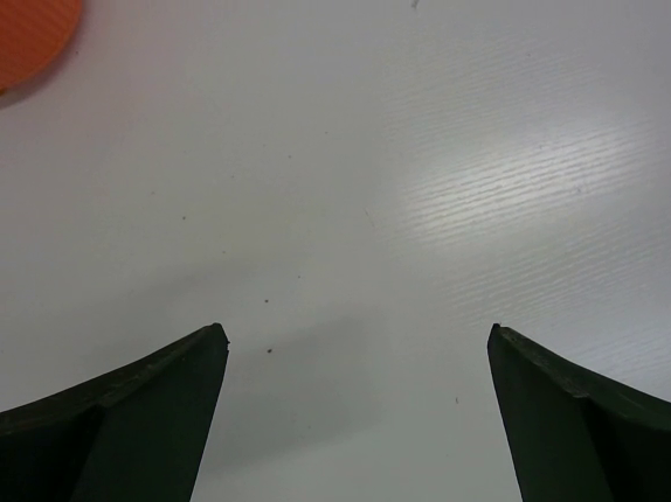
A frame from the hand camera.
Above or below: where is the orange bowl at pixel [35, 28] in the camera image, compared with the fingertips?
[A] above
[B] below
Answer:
A
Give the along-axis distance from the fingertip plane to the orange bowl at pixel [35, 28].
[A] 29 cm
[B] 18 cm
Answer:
B
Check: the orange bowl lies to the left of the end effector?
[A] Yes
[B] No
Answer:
A
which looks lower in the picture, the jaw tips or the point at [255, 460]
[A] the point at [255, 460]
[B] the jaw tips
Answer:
A
